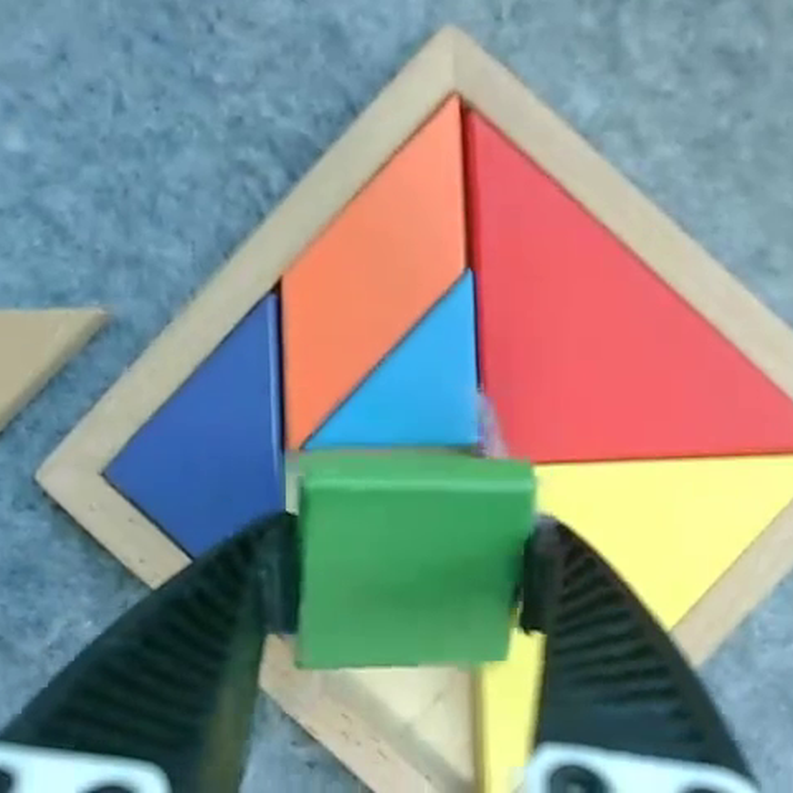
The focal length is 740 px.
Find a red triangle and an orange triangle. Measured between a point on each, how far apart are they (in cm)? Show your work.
Red triangle: at (605, 331), depth ≈ 14.2 cm
Orange triangle: at (370, 283), depth ≈ 14.2 cm
Difference across the image ≈ 4.6 cm
Depth difference = 14.2 - 14.2 = 0.0 cm
Straight-line distance = √(difference across the image² + depth difference²) = √(4.6² + 0.0²) = 4.6 cm
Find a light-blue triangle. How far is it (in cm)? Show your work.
Pixel: (412, 397)
Edges: (384, 357), (476, 444)
Apparent size = √((476 - 384)² + (444 - 357)²) = 127 px
Physical size ≈ 2.4 cm
Distance from the camera = focal length × physical size / apparent size = 740 × 2.4 / 127 = 14.0 cm
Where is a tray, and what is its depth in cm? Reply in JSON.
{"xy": [306, 225], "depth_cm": 14.3}
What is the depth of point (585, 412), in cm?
14.2
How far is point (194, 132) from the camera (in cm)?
15.2
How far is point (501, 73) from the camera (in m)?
0.142
